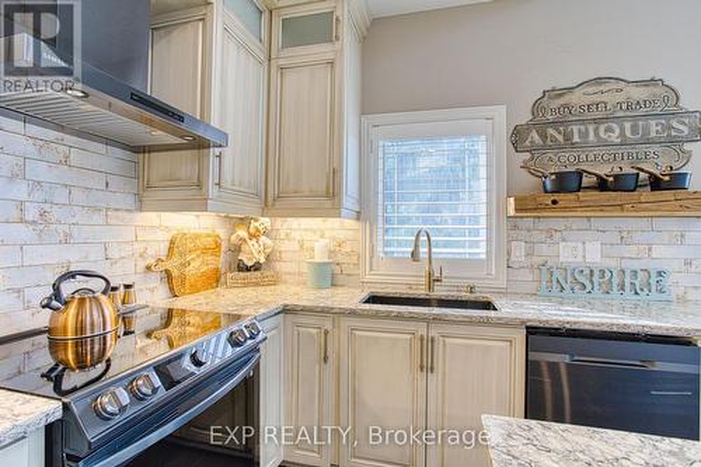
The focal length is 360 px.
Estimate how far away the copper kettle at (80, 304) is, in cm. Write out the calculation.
Opposite edges: (41, 306), (116, 306)
Real size: about 24.2 cm
Size in pixels = 116 - 41 = 75 px
Distance from the camera = focal length * real size / size in pixels = 360 * 24.2 / 75 = 116.2 cm
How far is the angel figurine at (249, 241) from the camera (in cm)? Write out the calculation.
Opposite edges: (251, 217), (251, 271)
Real size: about 35.5 cm
Size in pixels = 271 - 217 = 54 px
Distance from the camera = focal length * real size / size in pixels = 360 * 35.5 / 54 = 236.7 cm
